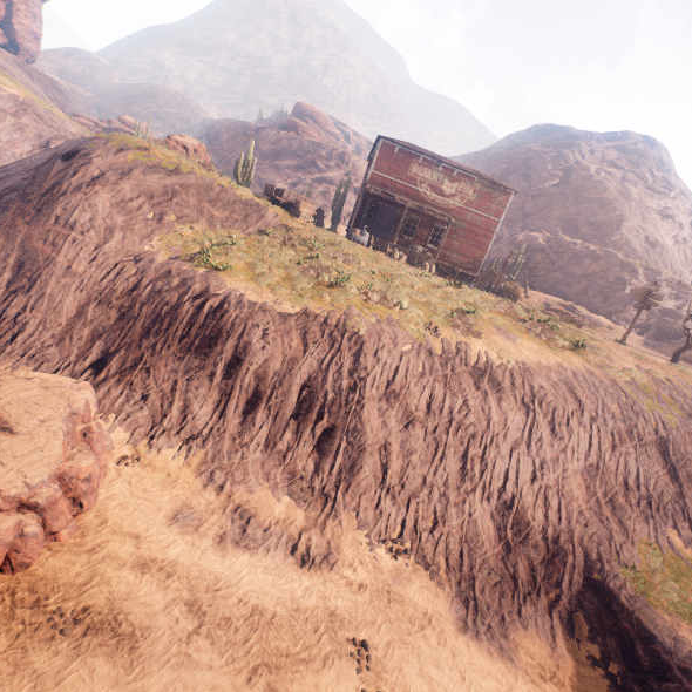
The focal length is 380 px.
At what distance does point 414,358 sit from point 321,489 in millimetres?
5072

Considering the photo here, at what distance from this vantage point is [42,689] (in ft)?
17.6

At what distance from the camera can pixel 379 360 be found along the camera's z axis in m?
12.2

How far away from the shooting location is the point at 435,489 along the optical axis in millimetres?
10963

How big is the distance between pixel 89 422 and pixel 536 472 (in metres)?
12.3

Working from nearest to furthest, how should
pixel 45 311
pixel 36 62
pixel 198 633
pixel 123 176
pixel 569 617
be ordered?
pixel 198 633 < pixel 569 617 < pixel 45 311 < pixel 123 176 < pixel 36 62

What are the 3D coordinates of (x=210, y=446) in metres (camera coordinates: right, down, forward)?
(-3.97, 2.94, 10.97)

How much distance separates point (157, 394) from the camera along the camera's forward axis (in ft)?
37.3

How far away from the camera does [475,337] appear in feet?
46.0

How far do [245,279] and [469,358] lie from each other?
857cm

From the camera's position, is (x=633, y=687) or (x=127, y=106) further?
(x=127, y=106)

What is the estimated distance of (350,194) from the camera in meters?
53.5

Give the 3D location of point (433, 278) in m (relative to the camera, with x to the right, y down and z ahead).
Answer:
(4.60, -3.54, 19.79)

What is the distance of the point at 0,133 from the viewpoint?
32412mm

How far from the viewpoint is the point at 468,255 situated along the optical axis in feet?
90.3

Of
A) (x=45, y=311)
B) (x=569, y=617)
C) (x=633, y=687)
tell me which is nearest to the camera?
(x=633, y=687)

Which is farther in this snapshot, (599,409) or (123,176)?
(123,176)

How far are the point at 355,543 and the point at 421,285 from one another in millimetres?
12183

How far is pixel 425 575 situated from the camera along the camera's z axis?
959cm

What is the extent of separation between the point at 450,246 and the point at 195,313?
67.3ft

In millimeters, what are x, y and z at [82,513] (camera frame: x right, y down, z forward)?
(-5461, 3469, 7740)

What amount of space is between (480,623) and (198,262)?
1419 cm

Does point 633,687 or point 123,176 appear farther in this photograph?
point 123,176
